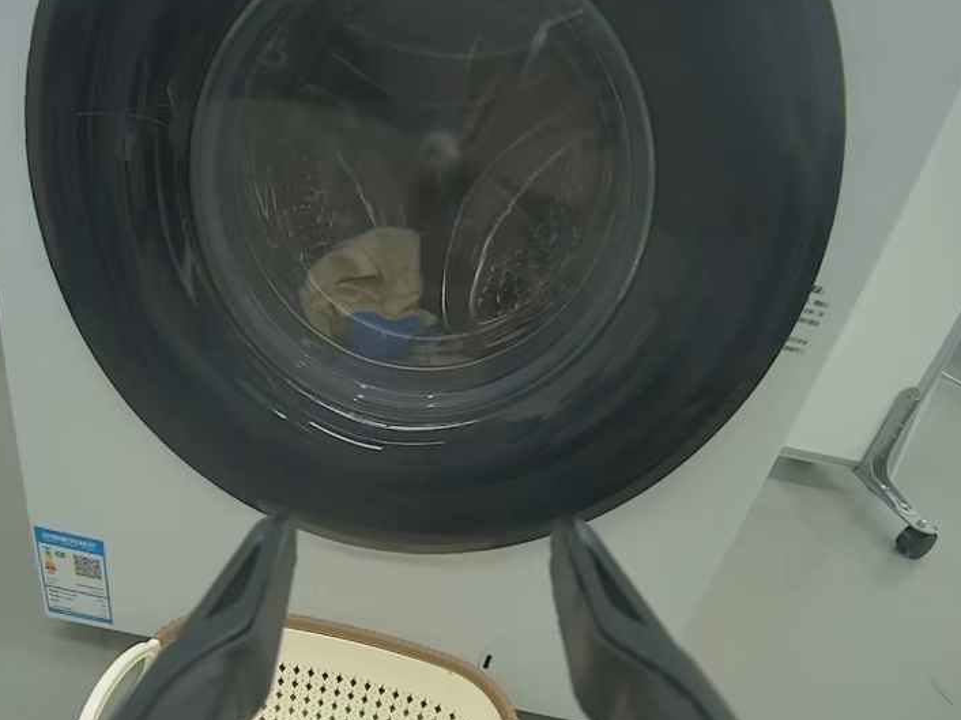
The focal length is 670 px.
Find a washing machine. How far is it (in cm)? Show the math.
Position in the image: (415, 204)
Edges: (3, 342), (828, 342)
Span in pixels = 828 - 3 = 825 px
Real span ≈ 57.8 cm
Depth = focal length × real span / span in pixels = 670 × 57.8 / 825 = 46.9 cm
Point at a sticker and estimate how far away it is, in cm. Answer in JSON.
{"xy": [71, 554], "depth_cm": 59.0}
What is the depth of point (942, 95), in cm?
35.5
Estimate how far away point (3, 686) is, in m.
0.593
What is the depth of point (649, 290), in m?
0.416
